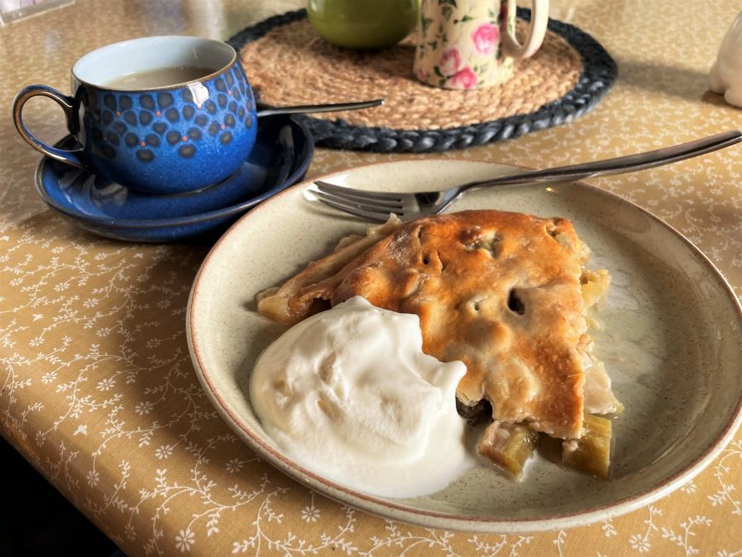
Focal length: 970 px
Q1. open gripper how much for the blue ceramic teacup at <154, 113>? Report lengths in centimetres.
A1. 8.6

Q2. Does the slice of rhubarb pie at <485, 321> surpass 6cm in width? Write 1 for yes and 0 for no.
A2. 1

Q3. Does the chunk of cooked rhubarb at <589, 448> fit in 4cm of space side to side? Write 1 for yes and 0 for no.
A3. 1

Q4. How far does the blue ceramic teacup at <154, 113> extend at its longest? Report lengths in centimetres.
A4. 13.3

